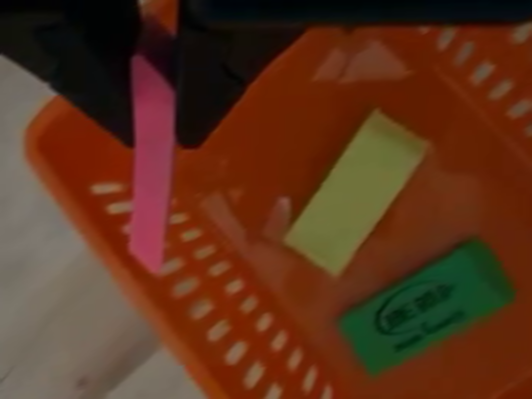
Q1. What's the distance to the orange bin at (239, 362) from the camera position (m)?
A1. Around 0.127 meters

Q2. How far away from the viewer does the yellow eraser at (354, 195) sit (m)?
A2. Around 0.156 meters

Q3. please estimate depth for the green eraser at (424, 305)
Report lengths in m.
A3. Around 0.151 meters

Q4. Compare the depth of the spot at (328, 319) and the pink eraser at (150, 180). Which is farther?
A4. The spot at (328, 319)

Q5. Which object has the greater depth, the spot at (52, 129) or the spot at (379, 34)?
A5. The spot at (379, 34)

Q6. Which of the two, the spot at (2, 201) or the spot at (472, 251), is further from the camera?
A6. The spot at (2, 201)

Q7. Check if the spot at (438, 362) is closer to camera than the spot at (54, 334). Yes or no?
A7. Yes

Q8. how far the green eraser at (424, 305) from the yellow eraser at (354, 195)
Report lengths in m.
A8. Around 0.038 meters

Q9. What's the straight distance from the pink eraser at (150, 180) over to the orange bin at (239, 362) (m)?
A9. Around 0.059 meters

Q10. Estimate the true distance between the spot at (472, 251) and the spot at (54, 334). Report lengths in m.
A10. Around 0.147 meters

